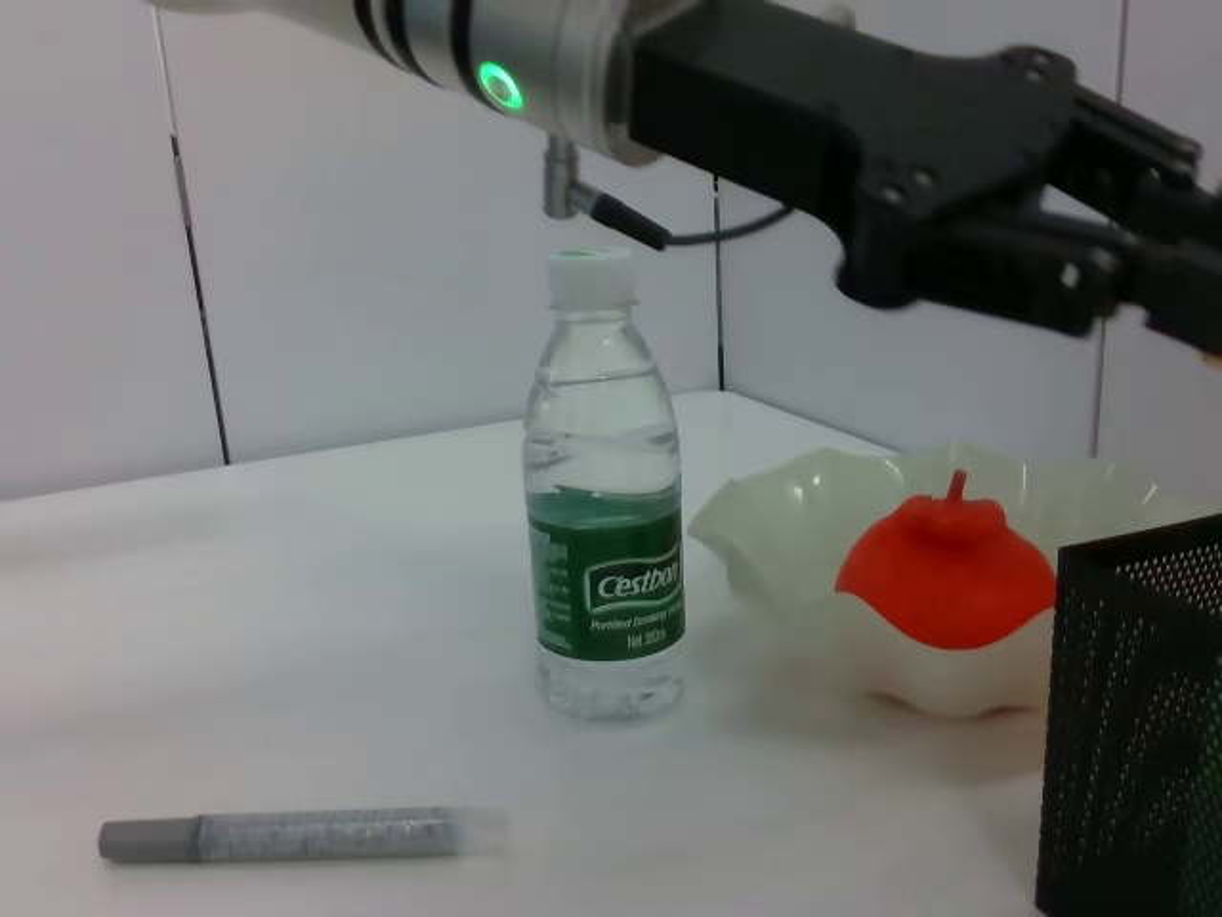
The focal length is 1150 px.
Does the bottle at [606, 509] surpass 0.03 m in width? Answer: Yes
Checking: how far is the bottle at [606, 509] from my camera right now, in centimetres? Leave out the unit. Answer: 41.7
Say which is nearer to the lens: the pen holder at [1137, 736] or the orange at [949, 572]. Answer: pen holder
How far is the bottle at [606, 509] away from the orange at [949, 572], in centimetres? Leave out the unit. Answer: 13.4
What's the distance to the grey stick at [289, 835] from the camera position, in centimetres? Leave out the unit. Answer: 36.9
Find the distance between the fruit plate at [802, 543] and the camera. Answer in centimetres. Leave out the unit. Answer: 55.0
